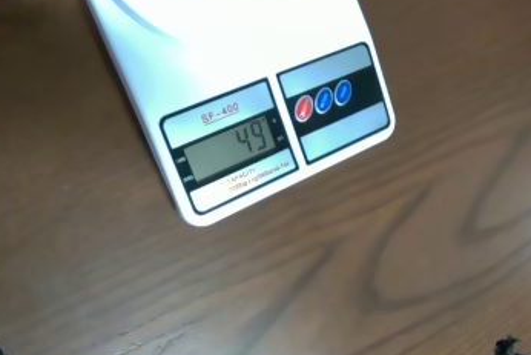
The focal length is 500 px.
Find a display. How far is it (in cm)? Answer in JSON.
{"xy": [243, 142], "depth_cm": 27.5}
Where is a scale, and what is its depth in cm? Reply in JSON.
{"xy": [249, 68], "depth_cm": 27.4}
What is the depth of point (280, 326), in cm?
29.8
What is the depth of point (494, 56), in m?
0.376
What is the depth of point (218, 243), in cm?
28.6
